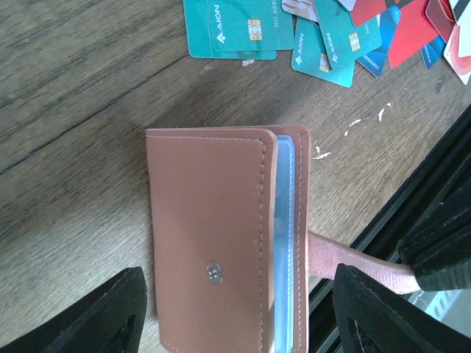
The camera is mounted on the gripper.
> Pulled directly away from the camera, would the blue card at [432, 51] lead the way ahead of the teal plastic credit card at [196, 15]?
yes
> If the blue card at [432, 51] were nudged slightly to the left in the image, would the gap between it and the teal plastic credit card at [196, 15] in the photo shrink?
yes
> To list the teal plastic credit card at [196, 15] ahead of the blue card at [432, 51] when naming things across the image from one edge to the other, which edge, left or right, do you begin at?
left
